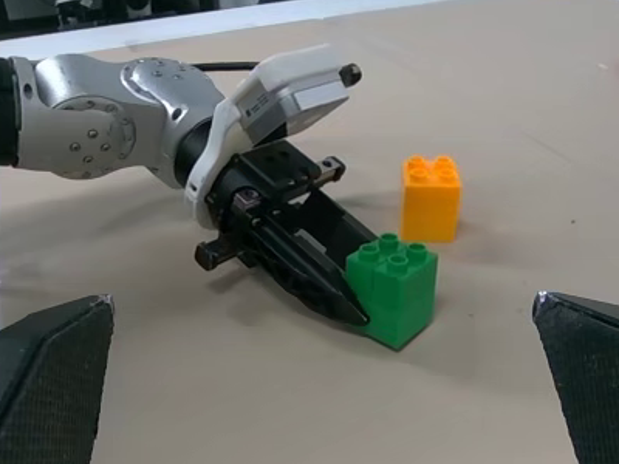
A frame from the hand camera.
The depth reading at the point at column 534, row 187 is 41.5 cm.
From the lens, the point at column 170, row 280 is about 32.9 cm away.
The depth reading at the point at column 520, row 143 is 47.3 cm.
